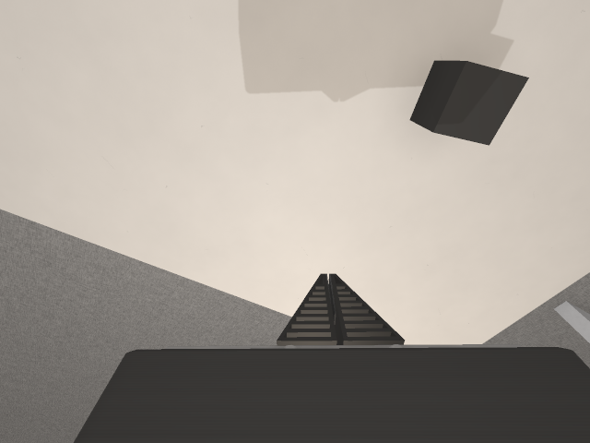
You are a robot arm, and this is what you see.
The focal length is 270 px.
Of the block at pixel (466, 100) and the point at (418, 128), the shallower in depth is the block at pixel (466, 100).
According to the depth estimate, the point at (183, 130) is 24.0 centimetres from the camera.
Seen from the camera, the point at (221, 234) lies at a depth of 29.9 centimetres.
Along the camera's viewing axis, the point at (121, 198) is 27.4 centimetres out.
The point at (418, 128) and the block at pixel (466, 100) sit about 5.5 centimetres from each other.
